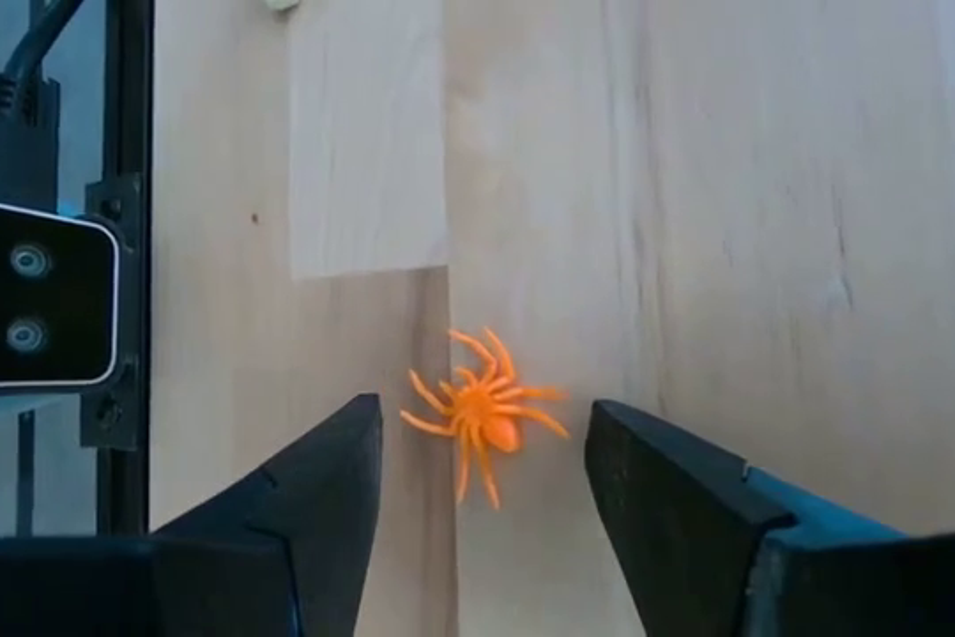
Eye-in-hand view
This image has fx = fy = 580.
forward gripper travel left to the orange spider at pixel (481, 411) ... 1.0 cm
